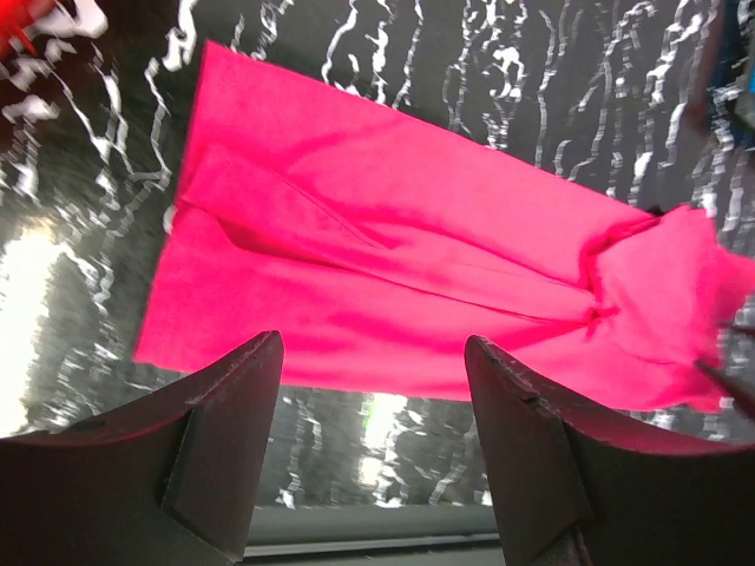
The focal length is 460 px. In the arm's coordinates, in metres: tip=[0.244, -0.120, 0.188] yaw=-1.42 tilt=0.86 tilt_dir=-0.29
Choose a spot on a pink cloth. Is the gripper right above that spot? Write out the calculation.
Pink cloth: at (342, 224)
Spot straight below the gripper: (257, 289)
Gap right in the image ≈ 0.056 m
Gap up in the image ≈ 0.043 m
Image right, in the arm's axes = (cos(yaw), sin(yaw)) = (cos(-1.42), sin(-1.42)) = (0.150, -0.989)
Image up, in the arm's axes = (-sin(yaw), cos(yaw)) = (0.989, 0.150)
Move = gap right × image right + gap up × image up = 0.056 × (0.150, -0.989) + 0.043 × (0.989, 0.150) = (0.051, -0.049) m
Goal = tip + move = (0.244, -0.120) + (0.051, -0.049) = (0.295, -0.169) m
Length of the move = √(0.051² + (-0.049)²) = 0.071 m
Lined up (within 0.02 m)? 0.071 ≥ 0.02, so no
